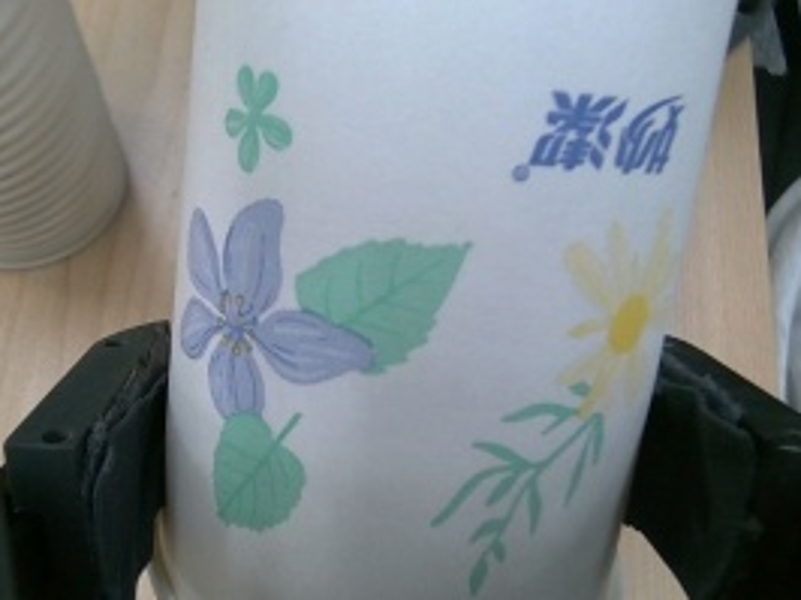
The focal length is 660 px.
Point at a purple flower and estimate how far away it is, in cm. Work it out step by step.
Pixel: (311, 351)
Edge pixels: (197, 209), (297, 381)
Size in the image = √((297 - 197)² + (381 - 209)²) = 199 px
True size ≈ 2.2 cm
Distance from the camera = focal length · true size / size in the image = 660 · 2.2 / 199 = 7.3 cm
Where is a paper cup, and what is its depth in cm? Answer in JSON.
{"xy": [444, 146], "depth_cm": 5.8}
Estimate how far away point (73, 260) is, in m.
0.226
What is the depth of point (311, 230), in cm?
6.3
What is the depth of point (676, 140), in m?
0.063
